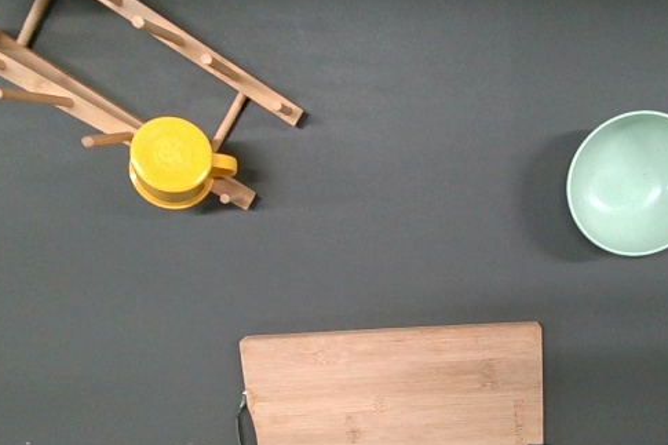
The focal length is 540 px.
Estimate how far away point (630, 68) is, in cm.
52.9
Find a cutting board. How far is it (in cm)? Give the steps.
Pixel: (398, 425)
Edges: (257, 435), (541, 421)
Apparent span = √((541 - 257)² + (435 - 421)²) = 284 px
True span ≈ 32.3 cm
Distance from the camera = focal length × true span / apparent span = 540 × 32.3 / 284 = 61.4 cm
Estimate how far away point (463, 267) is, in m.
0.575
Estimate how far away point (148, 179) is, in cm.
45.3
